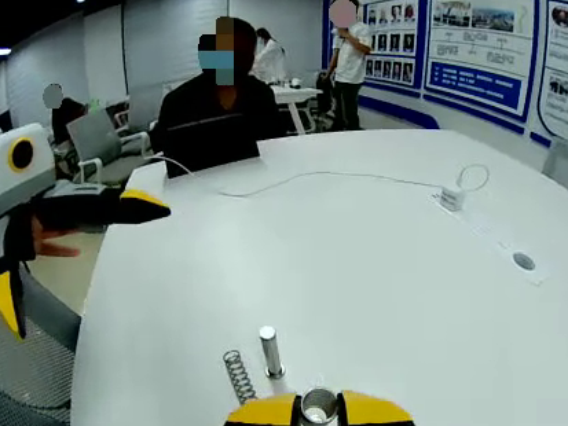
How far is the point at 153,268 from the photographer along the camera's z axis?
14.08 inches

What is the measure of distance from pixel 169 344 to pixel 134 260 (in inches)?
6.88

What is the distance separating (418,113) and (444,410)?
3.08m

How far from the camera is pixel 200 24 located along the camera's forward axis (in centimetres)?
375.0

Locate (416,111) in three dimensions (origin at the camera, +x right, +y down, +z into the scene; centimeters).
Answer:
(134.4, -112.2, 272.3)

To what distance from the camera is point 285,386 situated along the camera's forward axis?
8.13 inches

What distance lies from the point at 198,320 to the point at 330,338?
13.7cm

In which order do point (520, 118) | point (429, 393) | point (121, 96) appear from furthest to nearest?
point (121, 96) → point (520, 118) → point (429, 393)

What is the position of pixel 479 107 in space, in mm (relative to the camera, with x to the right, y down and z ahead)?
(1570, -961, 1917)

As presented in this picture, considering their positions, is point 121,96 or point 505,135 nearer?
point 505,135

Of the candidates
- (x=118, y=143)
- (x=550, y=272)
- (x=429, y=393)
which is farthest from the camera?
(x=118, y=143)

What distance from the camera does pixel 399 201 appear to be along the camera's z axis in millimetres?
479

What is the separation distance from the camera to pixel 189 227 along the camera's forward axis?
1.453ft

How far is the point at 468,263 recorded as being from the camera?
324mm

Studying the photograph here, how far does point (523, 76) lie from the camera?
140.2 centimetres

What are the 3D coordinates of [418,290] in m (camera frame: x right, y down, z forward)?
(0.150, 0.085, 0.291)

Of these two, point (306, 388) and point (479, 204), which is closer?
point (306, 388)

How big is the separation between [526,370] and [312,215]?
360 millimetres

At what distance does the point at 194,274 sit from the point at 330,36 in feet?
15.78

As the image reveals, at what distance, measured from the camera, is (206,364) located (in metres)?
0.23

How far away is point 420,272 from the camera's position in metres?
0.32

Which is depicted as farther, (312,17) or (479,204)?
(312,17)

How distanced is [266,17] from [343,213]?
15.681 feet
